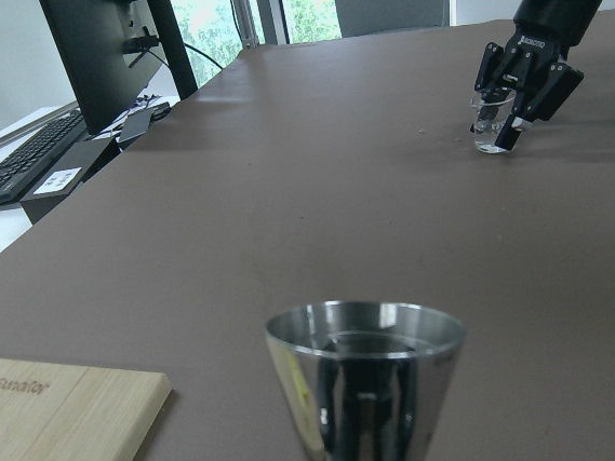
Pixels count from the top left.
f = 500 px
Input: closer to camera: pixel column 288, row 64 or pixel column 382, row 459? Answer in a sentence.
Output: Pixel column 382, row 459 is nearer the lens.
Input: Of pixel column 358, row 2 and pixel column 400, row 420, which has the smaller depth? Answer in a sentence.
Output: Pixel column 400, row 420 is the nearer one.
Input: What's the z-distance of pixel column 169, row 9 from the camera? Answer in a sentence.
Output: It's about 94.2 cm away.
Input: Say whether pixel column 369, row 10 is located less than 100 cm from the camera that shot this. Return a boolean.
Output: False
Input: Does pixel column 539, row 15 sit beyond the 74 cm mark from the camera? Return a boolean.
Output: False
